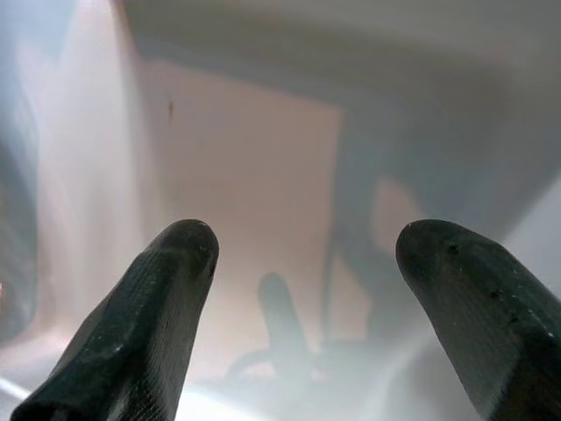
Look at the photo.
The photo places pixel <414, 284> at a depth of 9.4 centimetres.
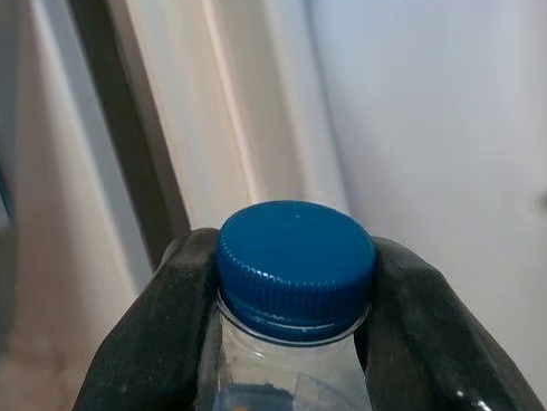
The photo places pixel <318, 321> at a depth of 7.5 centimetres.
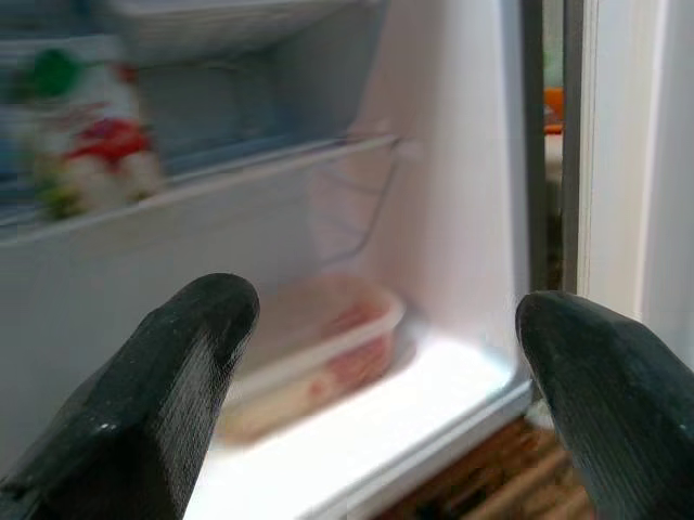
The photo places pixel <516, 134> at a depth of 28.1 centimetres.
